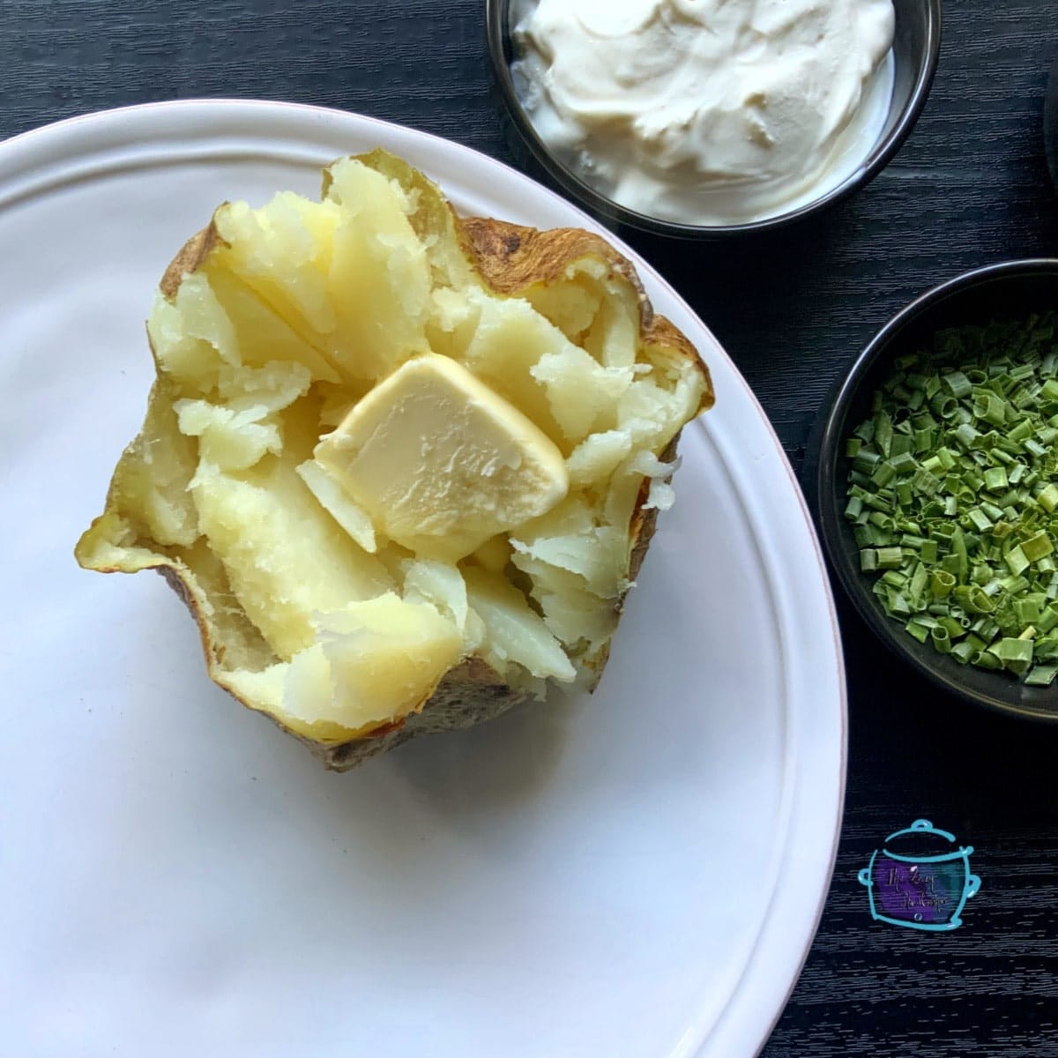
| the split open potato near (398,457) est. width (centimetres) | 9.7 |
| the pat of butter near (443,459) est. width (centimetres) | 3.1 |
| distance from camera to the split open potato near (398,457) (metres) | 0.245 |
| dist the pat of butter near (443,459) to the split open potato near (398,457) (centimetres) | 0.7 |
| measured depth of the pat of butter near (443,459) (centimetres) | 24.5 |
